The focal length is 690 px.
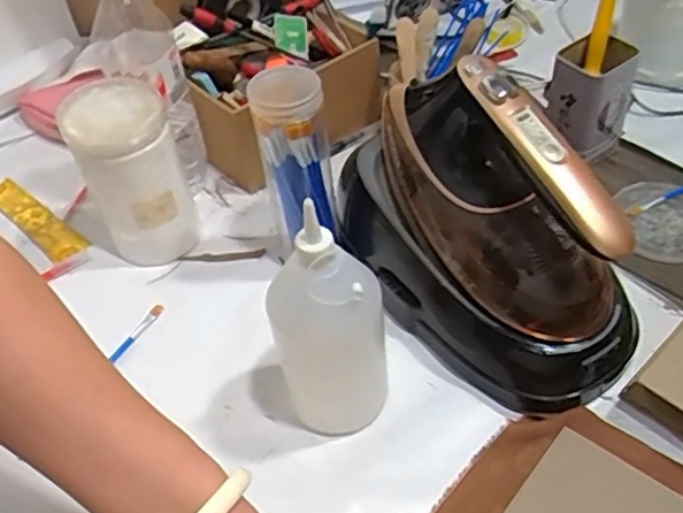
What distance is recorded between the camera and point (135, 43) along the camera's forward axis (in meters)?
0.663

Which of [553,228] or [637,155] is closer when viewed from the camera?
[553,228]

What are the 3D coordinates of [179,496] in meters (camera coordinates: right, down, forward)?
(-0.090, 0.134, 0.383)

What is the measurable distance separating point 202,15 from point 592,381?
1.718ft

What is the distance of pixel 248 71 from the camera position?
767 millimetres

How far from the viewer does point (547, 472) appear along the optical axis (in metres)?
0.492

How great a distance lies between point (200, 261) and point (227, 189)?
0.105 meters

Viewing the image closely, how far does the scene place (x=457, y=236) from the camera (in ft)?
1.743

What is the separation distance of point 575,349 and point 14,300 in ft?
1.243

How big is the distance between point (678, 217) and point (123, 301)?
0.555m

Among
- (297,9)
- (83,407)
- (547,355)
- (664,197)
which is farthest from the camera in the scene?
(297,9)

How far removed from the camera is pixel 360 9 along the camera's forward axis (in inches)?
37.52

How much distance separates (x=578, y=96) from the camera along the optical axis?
688 millimetres

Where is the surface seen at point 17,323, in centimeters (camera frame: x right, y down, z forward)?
(-17.3, 3.7, 37.8)

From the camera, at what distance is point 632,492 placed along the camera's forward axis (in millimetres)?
476

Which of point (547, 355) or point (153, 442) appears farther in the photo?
point (547, 355)

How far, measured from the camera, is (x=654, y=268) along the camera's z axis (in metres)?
0.634

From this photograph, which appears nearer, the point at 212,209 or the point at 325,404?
the point at 325,404

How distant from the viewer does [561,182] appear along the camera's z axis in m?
0.468

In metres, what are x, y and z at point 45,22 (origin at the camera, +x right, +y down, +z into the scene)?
(-0.366, -0.289, 0.888)

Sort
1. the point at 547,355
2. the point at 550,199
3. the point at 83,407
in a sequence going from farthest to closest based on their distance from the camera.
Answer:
the point at 547,355, the point at 550,199, the point at 83,407

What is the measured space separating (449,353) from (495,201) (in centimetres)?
13.2

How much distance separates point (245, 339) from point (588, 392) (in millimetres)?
303
